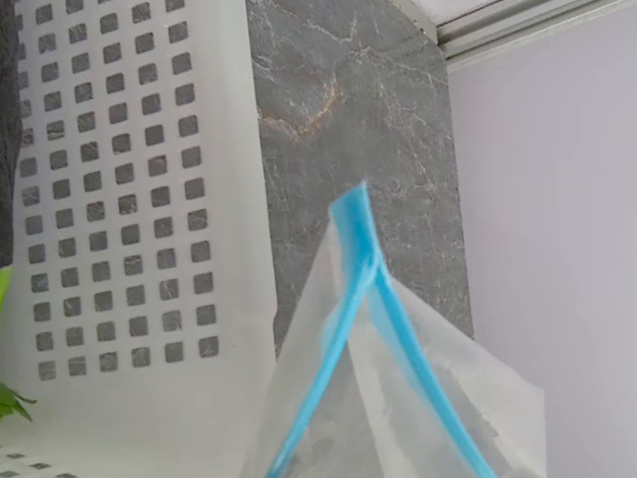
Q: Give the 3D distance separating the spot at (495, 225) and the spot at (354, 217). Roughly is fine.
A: ~604 mm
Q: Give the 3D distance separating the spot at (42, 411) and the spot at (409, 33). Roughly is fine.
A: ~491 mm
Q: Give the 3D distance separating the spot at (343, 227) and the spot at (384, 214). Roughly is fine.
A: ~414 mm
